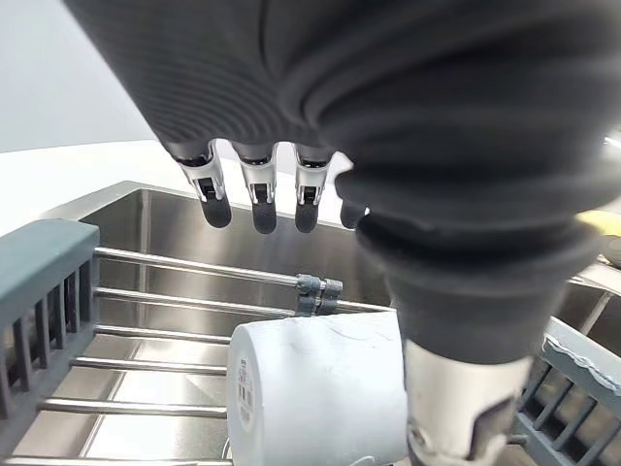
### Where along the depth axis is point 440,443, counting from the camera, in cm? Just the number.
7.8

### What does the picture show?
A robot hand with dark, ribbed fingers is above a metal sink, where a white cylindrical object rests on a rack with metal bars and grey ends.

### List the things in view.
Robot hand, white cylindrical object, metal-barred rack, metal sink

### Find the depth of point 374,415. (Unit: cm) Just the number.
13.0

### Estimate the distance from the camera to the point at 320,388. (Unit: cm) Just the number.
12.9

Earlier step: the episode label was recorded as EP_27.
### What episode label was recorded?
The recorded episode label was EP_27.

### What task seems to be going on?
Handling a white object at a sink rack

